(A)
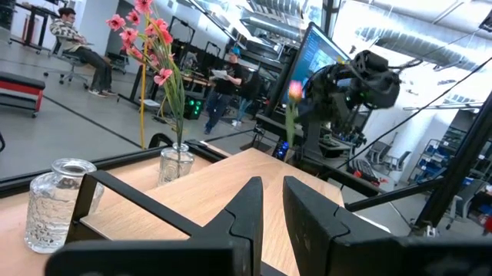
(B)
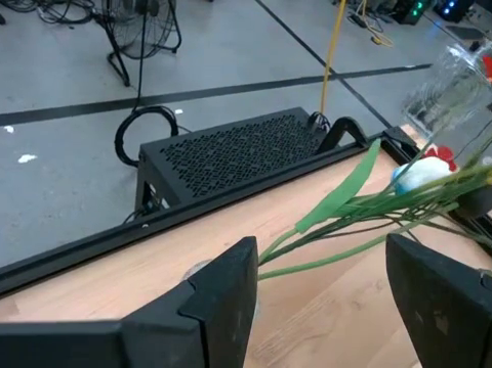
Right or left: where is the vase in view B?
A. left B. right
B
